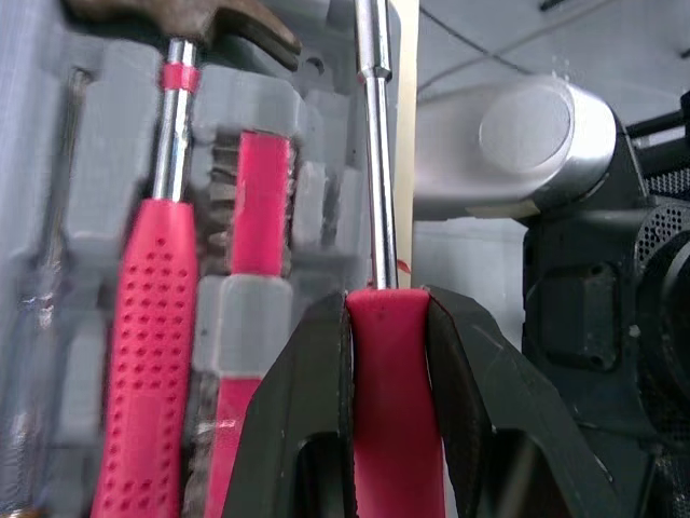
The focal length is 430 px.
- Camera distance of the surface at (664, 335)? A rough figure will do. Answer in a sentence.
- The camera is 0.20 meters from the surface at (664, 335).
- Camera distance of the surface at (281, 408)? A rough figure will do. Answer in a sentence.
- The camera is 0.06 meters from the surface at (281, 408).
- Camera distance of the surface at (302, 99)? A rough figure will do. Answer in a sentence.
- The camera is 0.14 meters from the surface at (302, 99).
